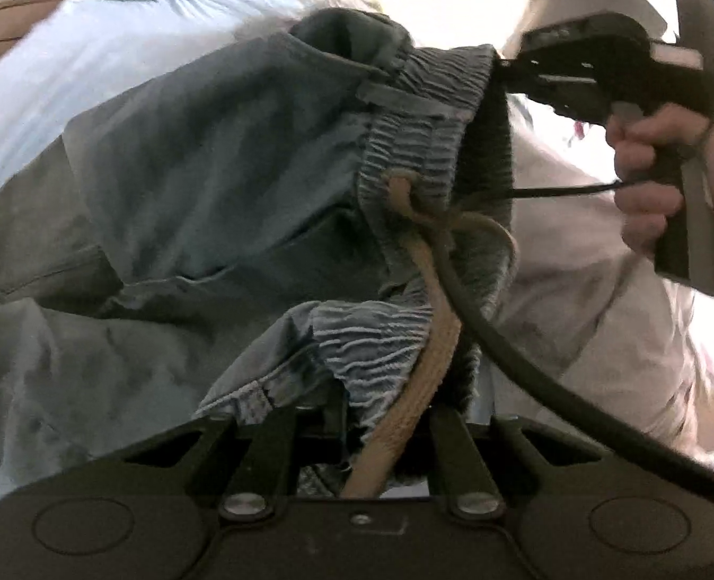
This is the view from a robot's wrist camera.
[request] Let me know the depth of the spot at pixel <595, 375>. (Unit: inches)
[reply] Approx. 13.4 inches.
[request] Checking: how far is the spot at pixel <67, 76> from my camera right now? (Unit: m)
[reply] Approx. 0.475 metres.
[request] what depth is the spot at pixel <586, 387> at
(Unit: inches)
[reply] Approx. 13.5 inches.
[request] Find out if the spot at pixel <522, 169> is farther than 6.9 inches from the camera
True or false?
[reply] True.
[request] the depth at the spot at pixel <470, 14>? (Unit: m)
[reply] Approx. 1.296 metres.
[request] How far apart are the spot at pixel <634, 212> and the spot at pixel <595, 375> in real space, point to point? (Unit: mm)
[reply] Approx. 203 millimetres.
